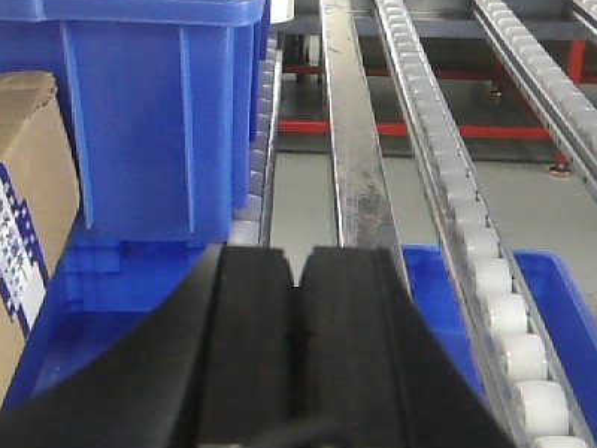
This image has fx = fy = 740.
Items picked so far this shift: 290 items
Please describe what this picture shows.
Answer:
The picture shows dark gripper fingers in front of a rack with metal rails and white rollers, with blue plastic bins and part of a brown cardboard box nearby.
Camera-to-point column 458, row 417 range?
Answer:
As far as I can tell, point column 458, row 417 is 8.1 cm from the camera.
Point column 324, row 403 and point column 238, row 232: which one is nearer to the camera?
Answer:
Checking point column 324, row 403 against point column 238, row 232, the one with less depth is point column 324, row 403.
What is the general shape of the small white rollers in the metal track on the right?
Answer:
The small white rollers are roughly cylindrical.
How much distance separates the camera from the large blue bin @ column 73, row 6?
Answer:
The large blue bin @ column 73, row 6 appears at a camera distance of 36.7 cm.
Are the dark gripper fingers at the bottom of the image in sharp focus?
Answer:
No, the dark gripper fingers at the bottom appear blurred.
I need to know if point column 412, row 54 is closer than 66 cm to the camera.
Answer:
Nope
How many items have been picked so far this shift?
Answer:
A total of 290 items have been picked so far this shift.
